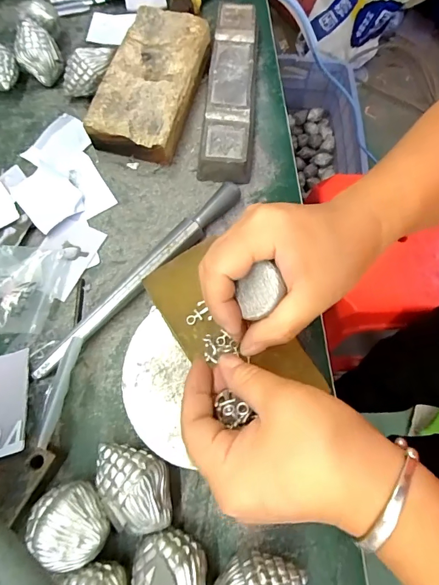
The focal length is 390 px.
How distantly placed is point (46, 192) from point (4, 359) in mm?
168

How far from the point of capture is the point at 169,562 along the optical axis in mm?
271

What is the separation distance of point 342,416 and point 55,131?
417 mm

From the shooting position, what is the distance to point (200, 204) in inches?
15.82

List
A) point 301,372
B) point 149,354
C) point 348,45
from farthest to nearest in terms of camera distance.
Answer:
point 348,45, point 149,354, point 301,372

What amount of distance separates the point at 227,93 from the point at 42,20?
23.2cm

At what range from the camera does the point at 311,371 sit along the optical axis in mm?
284

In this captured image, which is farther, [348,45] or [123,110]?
[348,45]

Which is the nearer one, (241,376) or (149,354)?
(241,376)

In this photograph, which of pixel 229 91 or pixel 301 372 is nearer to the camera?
pixel 301 372

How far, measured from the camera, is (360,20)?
1.12 metres

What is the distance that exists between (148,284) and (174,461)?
0.13 meters

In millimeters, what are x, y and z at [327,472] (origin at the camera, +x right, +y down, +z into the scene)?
(47, 77, 175)

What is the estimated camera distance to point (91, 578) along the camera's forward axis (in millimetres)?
274

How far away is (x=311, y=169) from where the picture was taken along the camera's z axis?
1195 mm

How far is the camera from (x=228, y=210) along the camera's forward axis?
39.2cm

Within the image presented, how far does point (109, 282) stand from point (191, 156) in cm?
16.2

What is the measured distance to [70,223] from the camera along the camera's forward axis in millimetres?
395

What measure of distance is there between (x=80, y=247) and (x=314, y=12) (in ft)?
4.43

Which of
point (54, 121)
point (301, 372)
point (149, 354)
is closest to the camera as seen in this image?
point (301, 372)

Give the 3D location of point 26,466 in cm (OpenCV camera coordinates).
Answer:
(-13.7, 12.2, 30.8)

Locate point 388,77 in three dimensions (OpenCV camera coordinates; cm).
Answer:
(62.2, -79.6, 131.8)

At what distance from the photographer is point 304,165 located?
121.4cm
